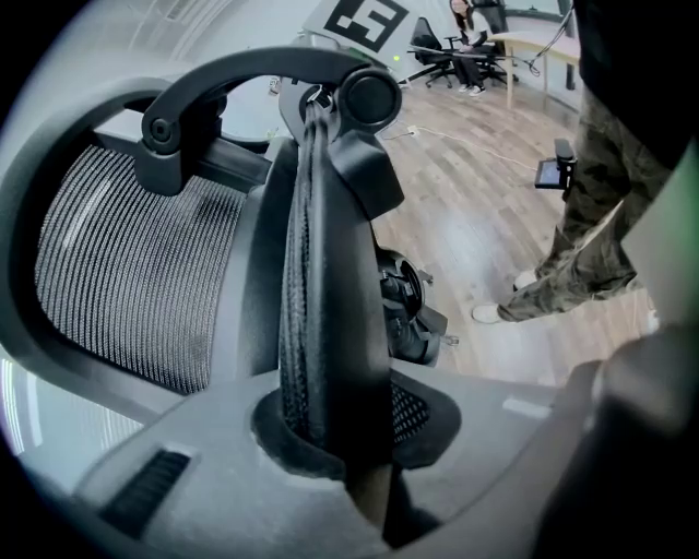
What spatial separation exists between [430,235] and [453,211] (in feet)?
0.774

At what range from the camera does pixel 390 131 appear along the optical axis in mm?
1510

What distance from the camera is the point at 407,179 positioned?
1236 millimetres

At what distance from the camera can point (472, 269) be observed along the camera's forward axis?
0.835 meters

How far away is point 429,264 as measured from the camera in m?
0.995

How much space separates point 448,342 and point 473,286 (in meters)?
0.347

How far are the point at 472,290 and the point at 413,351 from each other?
2.101 feet

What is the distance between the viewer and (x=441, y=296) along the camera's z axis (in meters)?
0.907

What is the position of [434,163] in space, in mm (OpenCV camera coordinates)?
(690, -965, 1123)

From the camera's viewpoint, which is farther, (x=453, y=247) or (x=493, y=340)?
(x=453, y=247)

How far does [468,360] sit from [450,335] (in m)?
0.169

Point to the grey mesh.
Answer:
(119,273)

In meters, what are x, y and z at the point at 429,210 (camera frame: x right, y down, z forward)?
(0.565, -0.495, 1.072)

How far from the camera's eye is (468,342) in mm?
756

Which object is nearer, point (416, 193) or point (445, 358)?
point (445, 358)

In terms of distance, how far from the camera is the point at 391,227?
122.5cm

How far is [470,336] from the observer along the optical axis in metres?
0.758
